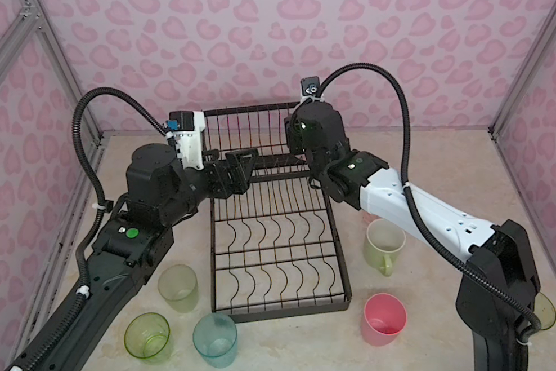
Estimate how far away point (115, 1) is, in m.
0.963
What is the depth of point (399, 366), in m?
0.828
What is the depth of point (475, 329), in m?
0.542
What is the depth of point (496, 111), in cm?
121.9
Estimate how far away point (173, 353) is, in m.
0.844
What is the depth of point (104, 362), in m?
0.837
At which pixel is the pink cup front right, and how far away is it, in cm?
(384, 317), 85.9 cm
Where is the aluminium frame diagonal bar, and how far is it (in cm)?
(25, 26), 88.6 cm
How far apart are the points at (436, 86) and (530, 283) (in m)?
0.741
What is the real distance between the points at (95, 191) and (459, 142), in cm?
100.8
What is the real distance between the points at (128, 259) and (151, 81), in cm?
72.2
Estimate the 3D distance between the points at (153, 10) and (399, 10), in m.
0.574
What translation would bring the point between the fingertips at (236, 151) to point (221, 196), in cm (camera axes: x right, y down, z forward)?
-1.6, 7.2, -8.2
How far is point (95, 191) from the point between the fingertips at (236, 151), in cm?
24.6
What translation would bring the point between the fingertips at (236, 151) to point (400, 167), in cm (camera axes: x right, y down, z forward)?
25.1, 2.8, -12.2
